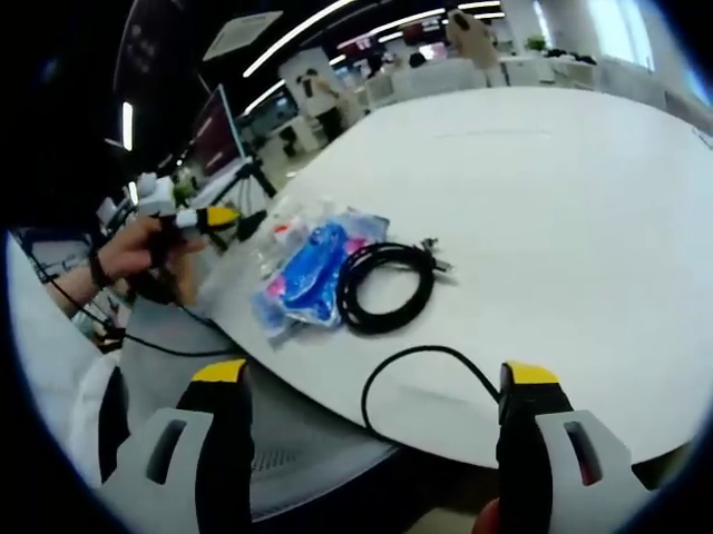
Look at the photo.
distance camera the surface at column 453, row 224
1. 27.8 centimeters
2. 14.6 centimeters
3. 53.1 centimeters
1
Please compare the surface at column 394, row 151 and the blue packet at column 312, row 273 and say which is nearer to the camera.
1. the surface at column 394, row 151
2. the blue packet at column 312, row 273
2
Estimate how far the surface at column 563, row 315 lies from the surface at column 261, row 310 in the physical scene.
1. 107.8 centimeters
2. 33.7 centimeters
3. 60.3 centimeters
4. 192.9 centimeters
2
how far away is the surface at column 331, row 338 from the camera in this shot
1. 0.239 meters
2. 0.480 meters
1
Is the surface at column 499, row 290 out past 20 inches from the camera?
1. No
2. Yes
1
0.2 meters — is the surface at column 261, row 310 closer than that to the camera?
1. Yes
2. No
2
